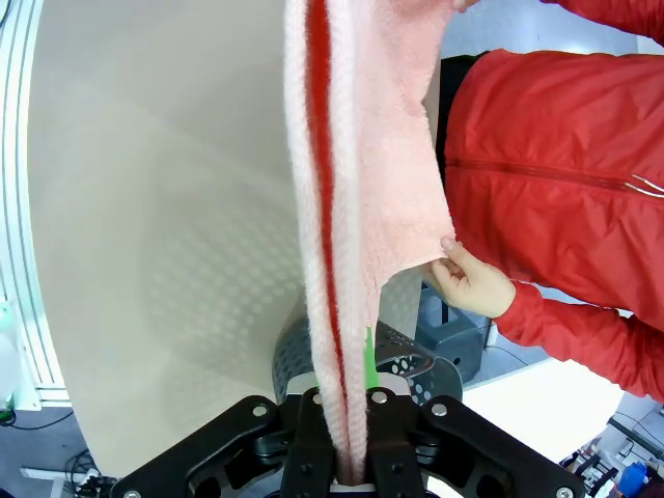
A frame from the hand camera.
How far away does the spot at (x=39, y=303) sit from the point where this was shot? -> About 0.531 meters
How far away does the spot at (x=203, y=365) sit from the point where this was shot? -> About 0.525 meters
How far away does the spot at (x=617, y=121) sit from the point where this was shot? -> About 0.328 meters
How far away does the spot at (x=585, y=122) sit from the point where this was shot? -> About 0.360 meters
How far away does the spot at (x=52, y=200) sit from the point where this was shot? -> About 0.389 meters
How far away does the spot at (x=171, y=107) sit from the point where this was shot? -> About 0.418 meters
